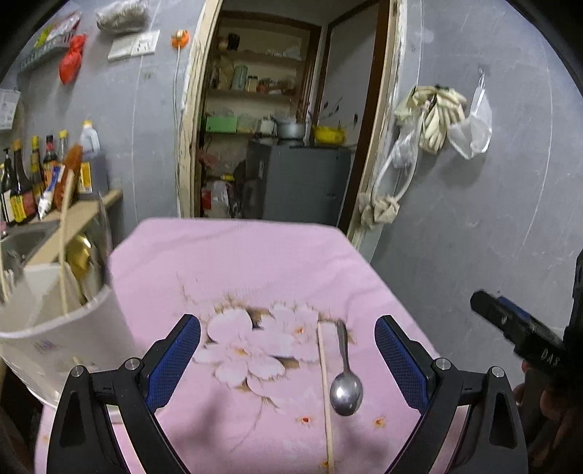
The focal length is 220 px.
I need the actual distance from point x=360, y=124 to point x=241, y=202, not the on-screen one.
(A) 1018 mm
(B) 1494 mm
(A) 1018 mm
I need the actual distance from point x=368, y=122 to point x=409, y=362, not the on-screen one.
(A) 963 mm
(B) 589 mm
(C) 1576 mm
(A) 963 mm
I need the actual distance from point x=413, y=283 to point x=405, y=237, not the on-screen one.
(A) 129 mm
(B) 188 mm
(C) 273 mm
(B) 188 mm
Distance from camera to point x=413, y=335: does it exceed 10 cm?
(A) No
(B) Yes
(B) Yes
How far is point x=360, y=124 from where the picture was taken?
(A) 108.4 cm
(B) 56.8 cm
(A) 108.4 cm
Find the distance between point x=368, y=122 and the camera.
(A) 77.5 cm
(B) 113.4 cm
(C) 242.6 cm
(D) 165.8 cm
(A) 77.5 cm
